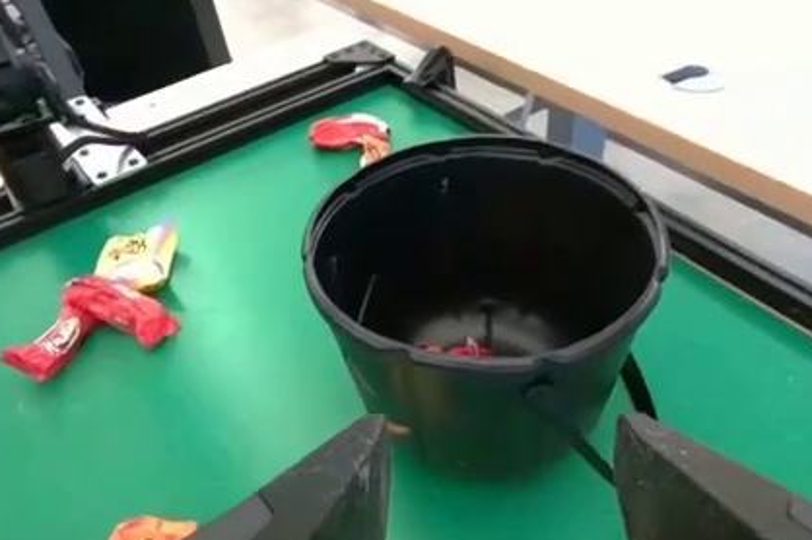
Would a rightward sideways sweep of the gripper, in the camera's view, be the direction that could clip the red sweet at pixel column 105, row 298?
no
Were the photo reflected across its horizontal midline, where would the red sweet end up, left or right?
left
